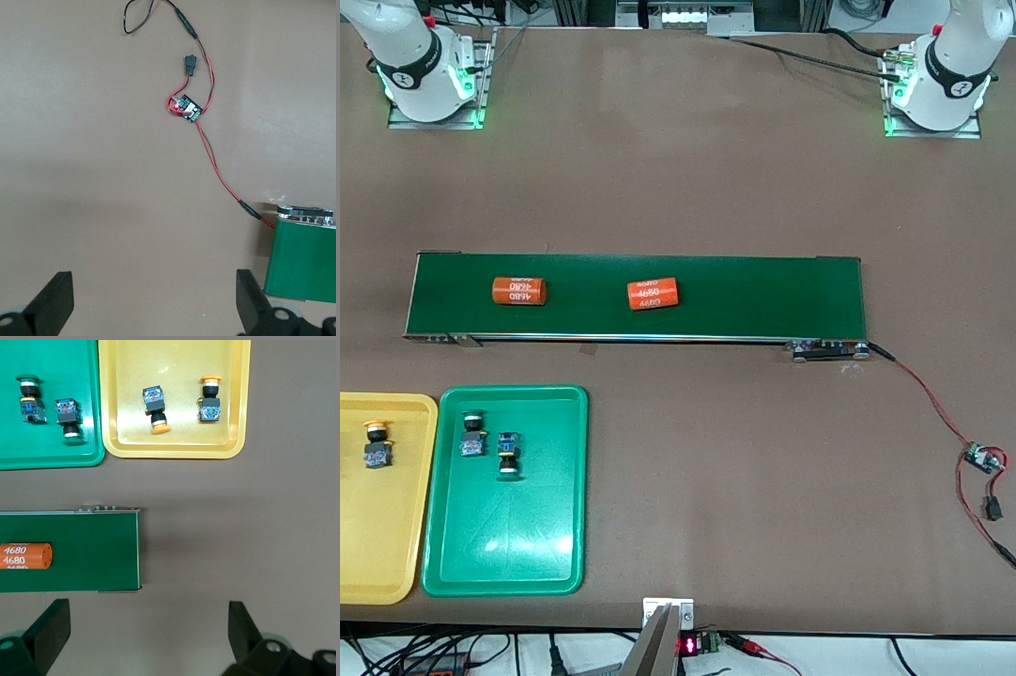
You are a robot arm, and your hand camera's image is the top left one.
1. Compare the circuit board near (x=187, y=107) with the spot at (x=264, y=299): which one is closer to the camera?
The spot at (x=264, y=299)
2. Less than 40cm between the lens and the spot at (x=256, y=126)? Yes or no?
No
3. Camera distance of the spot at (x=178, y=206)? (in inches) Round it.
23in
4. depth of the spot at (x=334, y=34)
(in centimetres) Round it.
54cm
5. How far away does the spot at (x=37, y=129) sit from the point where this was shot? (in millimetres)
567mm
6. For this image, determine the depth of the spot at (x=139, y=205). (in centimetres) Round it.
58cm
